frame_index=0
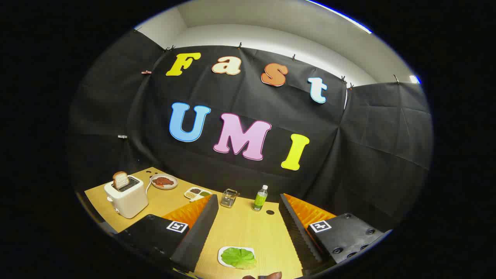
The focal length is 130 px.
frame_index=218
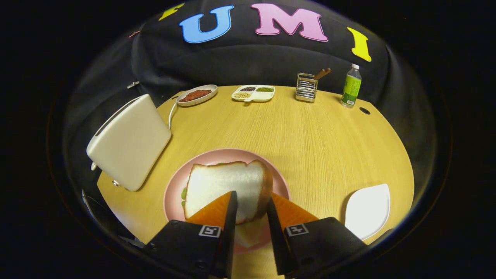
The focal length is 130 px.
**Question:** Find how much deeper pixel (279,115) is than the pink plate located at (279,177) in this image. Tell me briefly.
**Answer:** Around 17 cm, I think.

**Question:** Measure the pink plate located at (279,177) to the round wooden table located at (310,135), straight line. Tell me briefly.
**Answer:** It comes to 17 cm.

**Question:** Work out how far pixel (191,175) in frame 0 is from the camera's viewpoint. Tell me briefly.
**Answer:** Estimated at 86 cm.

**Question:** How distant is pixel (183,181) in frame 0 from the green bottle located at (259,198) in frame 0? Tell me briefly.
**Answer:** Roughly 58 cm.

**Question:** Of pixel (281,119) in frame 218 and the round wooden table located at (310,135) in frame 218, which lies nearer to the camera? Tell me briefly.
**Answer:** Looks like the round wooden table located at (310,135) in frame 218.

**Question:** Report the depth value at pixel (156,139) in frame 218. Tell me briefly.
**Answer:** Maybe 24 cm.

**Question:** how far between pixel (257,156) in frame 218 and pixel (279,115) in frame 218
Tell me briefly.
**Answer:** roughly 19 cm

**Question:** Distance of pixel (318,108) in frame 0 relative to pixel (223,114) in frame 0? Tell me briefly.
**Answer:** I'd say 69 cm.

